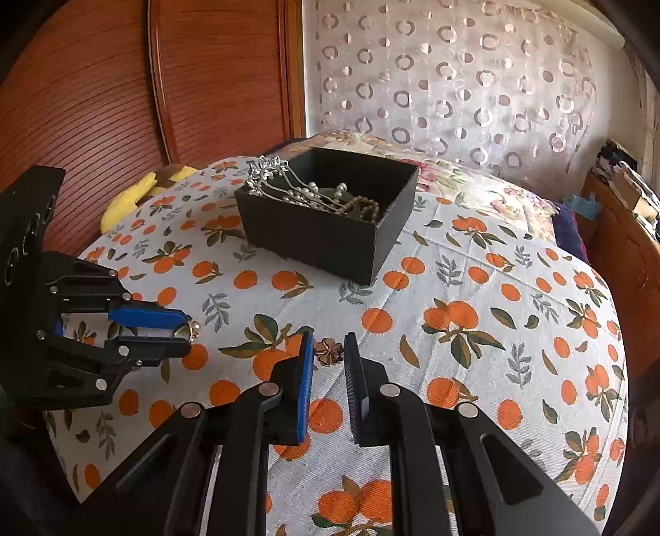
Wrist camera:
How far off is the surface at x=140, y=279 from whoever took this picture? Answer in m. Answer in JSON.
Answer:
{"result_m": 0.21}
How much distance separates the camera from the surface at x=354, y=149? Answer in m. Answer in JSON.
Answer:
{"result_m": 1.16}
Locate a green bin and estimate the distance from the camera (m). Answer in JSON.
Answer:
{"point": null, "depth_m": null}
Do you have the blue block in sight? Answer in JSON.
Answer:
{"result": false}
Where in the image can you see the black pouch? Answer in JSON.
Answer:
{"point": null}
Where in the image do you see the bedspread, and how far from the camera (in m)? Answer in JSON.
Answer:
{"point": [454, 371], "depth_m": 0.14}
